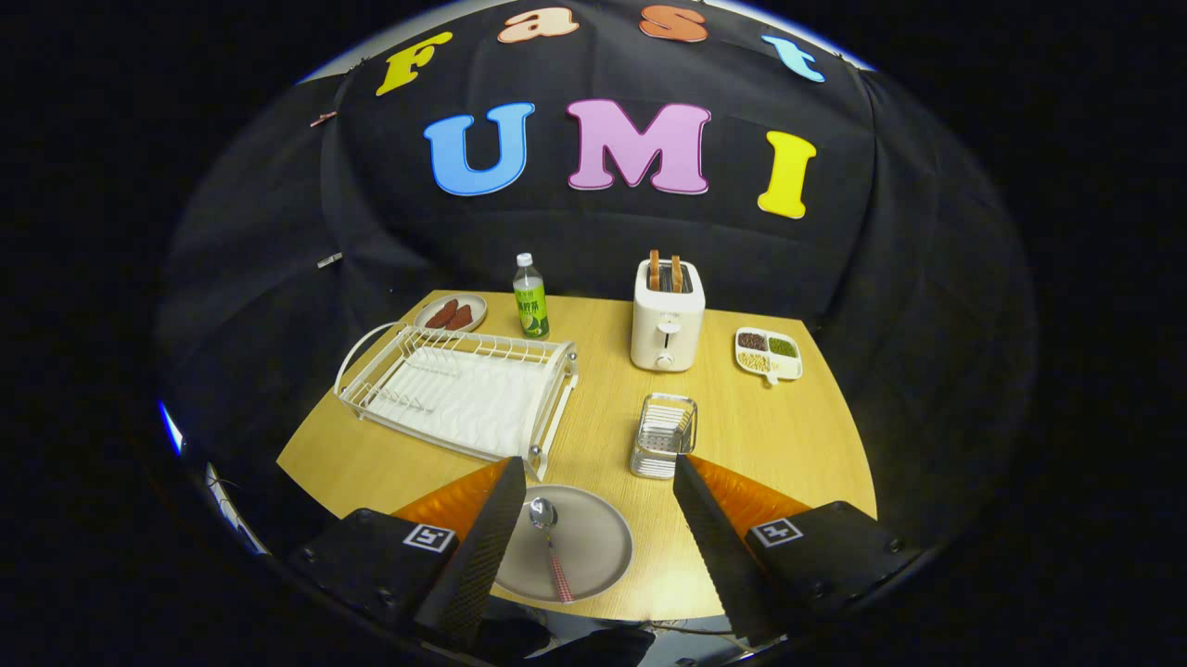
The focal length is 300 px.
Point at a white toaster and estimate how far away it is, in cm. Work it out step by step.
Location: (668, 319)
Endpoints: (633, 309), (703, 315)
Size in the image = √((703 − 633)² + (315 − 309)²) = 70 px
Physical size ≈ 11.8 cm
Depth = focal length × physical size ÷ size in the image = 300 × 11.8 ÷ 70 = 50.6 cm
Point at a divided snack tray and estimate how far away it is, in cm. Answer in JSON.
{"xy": [768, 353], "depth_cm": 57.6}
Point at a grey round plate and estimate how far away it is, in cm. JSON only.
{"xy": [584, 542], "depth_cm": 29.6}
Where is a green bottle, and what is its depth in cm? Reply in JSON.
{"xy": [529, 298], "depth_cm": 57.4}
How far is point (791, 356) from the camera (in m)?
0.568
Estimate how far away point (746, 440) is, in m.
0.421
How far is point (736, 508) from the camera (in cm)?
8.8
